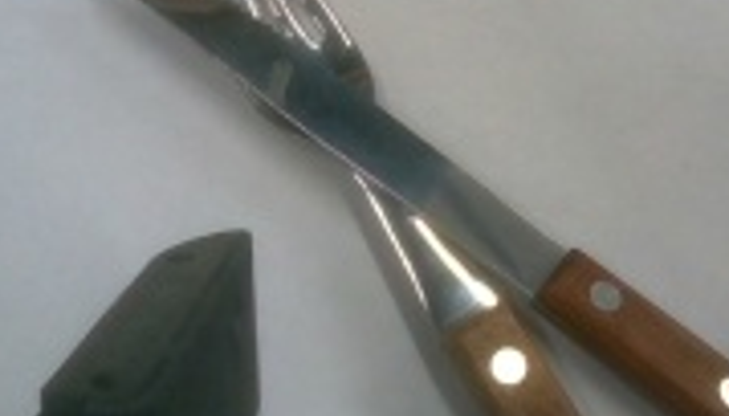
| sensor-to-wood-handled knife at <413, 161> distance | 16.3 centimetres. |
| depth reading for the spot at <87, 148> | 17.4 centimetres. |
| camera proximity the spot at <380, 377> vs the spot at <185, 348> | The spot at <185, 348>. |
| farthest of the spot at <694, 75> and the spot at <559, 328> | The spot at <694, 75>. |
| camera depth of the spot at <160, 401> | 7.0 centimetres. |
| depth reading for the spot at <413, 312> | 16.4 centimetres. |
| d(the spot at <185, 348>, the wood-handled knife at <413, 161>) | 9.2 centimetres. |
| distance between the spot at <559, 328> and the spot at <694, 75> | 6.5 centimetres. |
